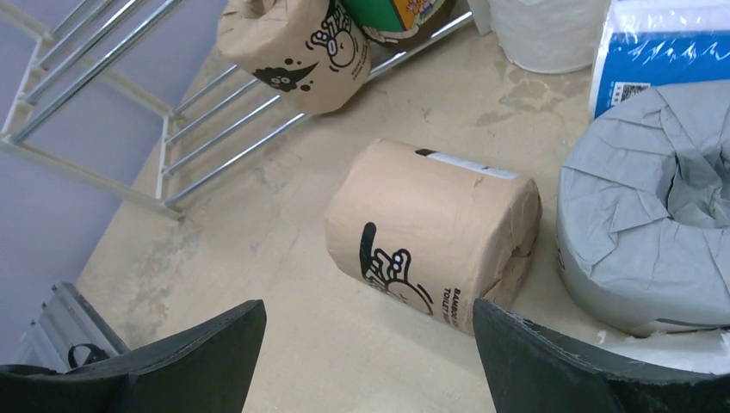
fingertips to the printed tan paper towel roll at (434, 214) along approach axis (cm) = 7.2
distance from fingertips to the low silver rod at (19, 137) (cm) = 40.3
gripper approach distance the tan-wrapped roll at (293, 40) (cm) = 24.6
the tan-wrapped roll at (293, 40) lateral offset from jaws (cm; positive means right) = -6.1
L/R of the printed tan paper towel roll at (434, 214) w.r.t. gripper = right
